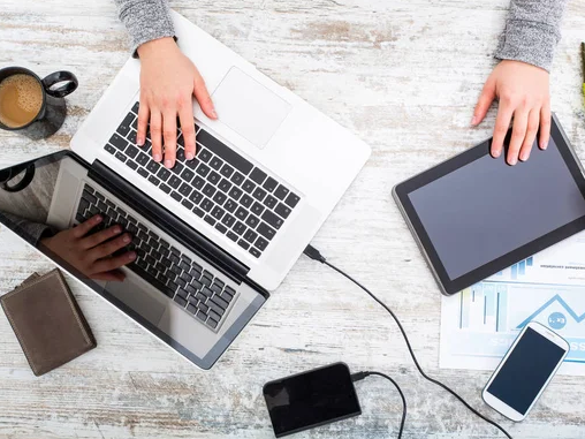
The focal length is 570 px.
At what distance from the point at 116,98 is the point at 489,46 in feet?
2.00

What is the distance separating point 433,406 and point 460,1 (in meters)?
0.66

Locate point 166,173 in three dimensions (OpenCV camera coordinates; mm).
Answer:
(-199, -73, 910)

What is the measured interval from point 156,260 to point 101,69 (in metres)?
0.34

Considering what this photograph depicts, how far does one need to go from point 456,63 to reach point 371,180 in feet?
0.77

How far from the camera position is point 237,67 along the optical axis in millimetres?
919

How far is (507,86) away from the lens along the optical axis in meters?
0.90

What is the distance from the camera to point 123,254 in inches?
34.5

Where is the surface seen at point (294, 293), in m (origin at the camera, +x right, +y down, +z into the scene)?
(0.00, 0.12, 0.95)

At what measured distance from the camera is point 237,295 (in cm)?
88

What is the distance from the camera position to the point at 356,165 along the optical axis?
2.99 feet

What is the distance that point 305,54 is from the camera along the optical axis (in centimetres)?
95

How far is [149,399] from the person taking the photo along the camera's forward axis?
0.96 metres

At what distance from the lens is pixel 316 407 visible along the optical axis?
931 mm

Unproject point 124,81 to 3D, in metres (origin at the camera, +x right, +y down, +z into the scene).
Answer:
(-0.27, -0.22, 0.93)

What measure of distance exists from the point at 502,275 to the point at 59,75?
0.77 meters

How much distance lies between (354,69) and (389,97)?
0.07m

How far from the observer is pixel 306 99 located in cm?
95
